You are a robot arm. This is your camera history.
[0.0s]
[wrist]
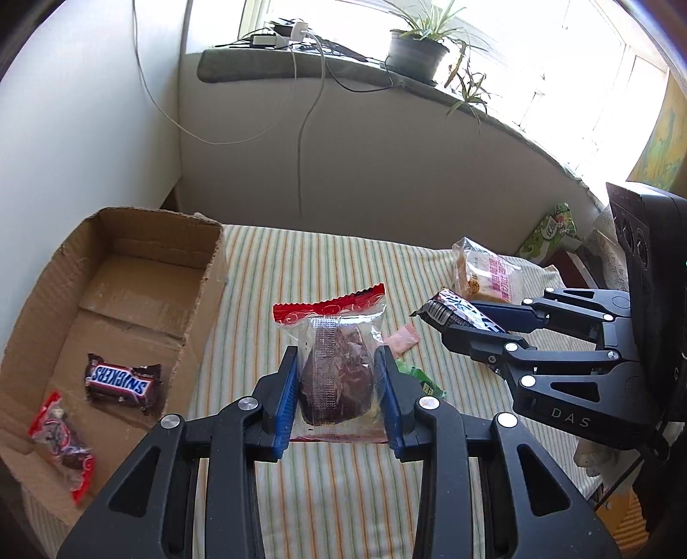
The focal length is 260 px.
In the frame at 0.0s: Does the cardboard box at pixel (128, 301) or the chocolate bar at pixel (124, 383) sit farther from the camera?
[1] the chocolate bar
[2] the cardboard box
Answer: 2
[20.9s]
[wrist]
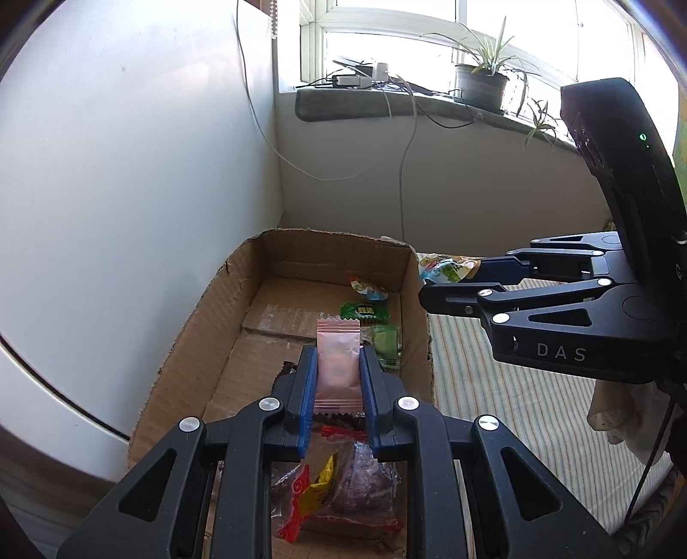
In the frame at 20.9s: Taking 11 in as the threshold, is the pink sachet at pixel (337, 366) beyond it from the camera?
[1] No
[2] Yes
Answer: 1
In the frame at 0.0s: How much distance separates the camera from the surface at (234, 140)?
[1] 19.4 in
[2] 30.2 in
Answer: 1
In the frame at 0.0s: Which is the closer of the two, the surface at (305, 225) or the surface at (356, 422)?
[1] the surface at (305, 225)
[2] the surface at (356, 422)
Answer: 2
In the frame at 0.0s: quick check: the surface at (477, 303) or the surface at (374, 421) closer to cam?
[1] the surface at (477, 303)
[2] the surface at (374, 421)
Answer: 2
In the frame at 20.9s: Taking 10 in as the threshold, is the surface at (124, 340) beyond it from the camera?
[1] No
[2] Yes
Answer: 1
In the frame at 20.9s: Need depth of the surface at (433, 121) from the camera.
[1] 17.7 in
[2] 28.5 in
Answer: 1
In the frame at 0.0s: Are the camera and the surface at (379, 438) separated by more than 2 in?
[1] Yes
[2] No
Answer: 1
